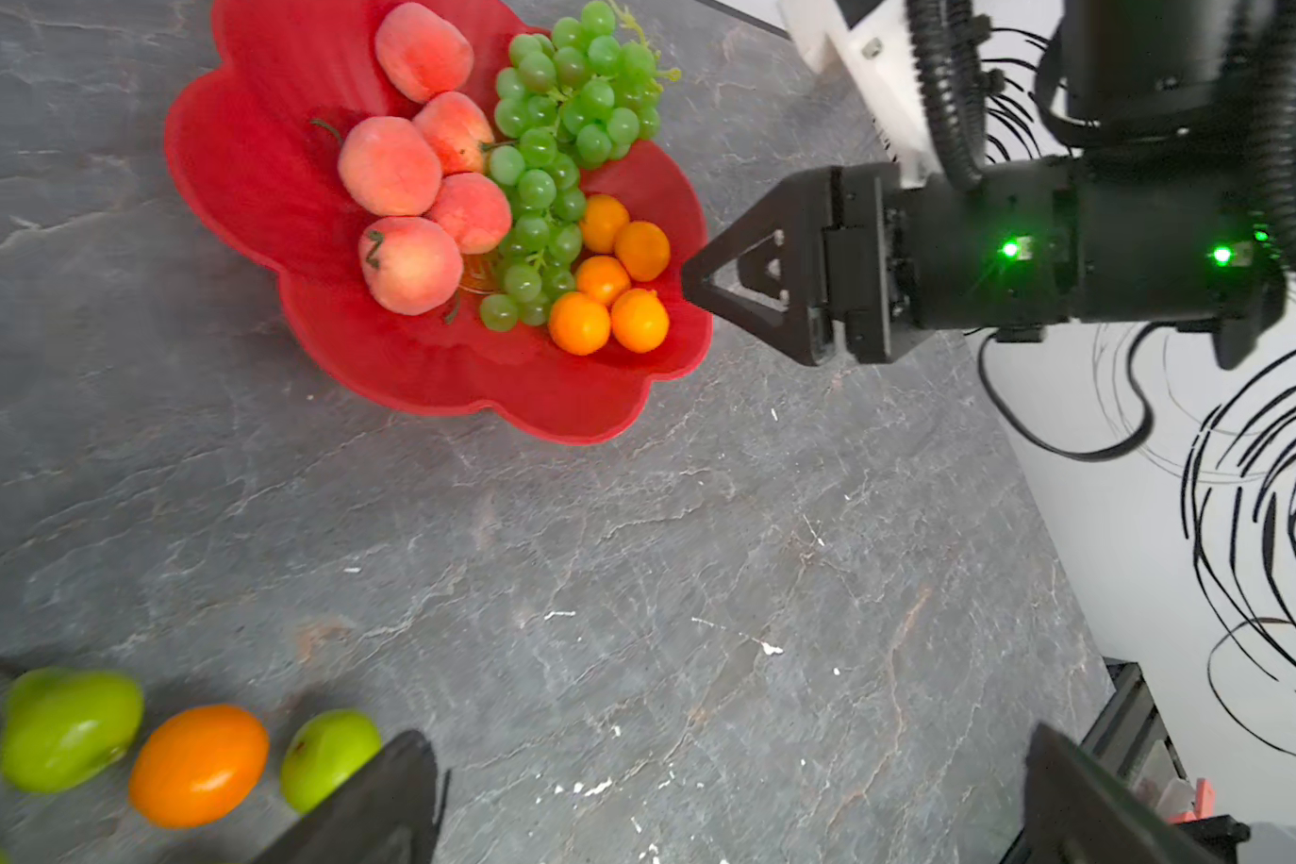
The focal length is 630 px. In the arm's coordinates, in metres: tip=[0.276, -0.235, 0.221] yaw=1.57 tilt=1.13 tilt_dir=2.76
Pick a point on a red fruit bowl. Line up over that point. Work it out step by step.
Red fruit bowl: at (252, 149)
Going straight down, the gripper lands at: (381, 777)
Offset right in the image ≈ -0.112 m
Offset up in the image ≈ 0.212 m
Image right, in the arm's axes = (cos(yaw), sin(yaw)) = (cos(1.57), sin(1.57)) = (0.001, 1.000)
Image up, in the arm's axes = (-sin(yaw), cos(yaw)) = (-1.000, 0.001)
Move = offset right · image right + offset up · image up = -0.112 · (0.001, 1.000) + 0.212 · (-1.000, 0.001) = (-0.212, -0.112) m
New position = tip + move = (0.276, -0.235) + (-0.212, -0.112) = (0.064, -0.347) m
Length of the move = √((-0.212)² + (-0.112)²) = 0.240 m
Lined up already (within 0.02 m)? 0.240 ≥ 0.02, so no
